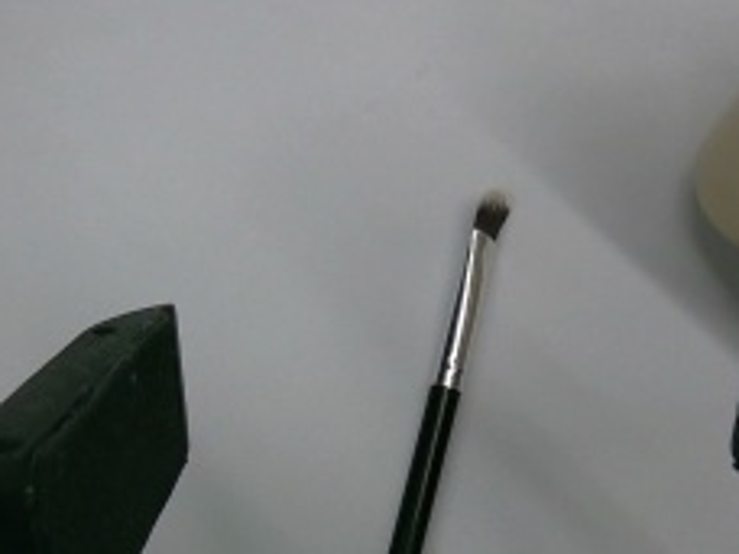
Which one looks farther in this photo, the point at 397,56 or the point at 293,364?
the point at 397,56

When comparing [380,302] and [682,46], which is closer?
[380,302]

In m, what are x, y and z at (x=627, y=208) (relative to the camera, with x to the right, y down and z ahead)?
(0.068, -0.018, 0.183)

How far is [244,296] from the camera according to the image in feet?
0.583

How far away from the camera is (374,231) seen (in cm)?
18.3

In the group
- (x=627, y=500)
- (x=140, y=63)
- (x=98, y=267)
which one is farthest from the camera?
(x=140, y=63)

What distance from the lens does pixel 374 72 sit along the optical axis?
0.199 m

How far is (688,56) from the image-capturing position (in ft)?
0.653

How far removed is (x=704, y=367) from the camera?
0.169 meters

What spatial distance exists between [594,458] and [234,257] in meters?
0.101

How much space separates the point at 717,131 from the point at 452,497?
0.108m

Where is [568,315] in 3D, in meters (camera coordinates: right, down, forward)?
(0.050, 0.010, 0.174)

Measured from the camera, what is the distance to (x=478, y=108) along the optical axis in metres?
0.195

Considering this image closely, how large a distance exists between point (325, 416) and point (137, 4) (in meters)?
0.133

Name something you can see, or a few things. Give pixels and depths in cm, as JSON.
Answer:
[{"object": "thin black make-up brush", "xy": [426, 477], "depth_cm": 16.0}]

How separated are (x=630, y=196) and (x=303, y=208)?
8.7 centimetres

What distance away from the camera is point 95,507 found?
7.4 cm

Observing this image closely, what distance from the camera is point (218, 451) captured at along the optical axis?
16.5 cm
